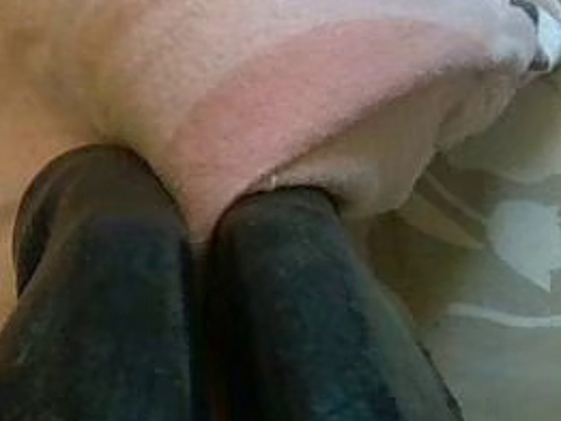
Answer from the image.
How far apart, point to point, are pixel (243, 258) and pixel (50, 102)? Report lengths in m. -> 0.05 meters
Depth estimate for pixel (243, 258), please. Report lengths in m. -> 0.07 meters
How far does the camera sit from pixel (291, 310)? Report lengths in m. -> 0.07 meters
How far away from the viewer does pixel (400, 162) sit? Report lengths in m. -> 0.09 meters
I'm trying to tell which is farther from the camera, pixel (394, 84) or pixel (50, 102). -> Pixel (50, 102)
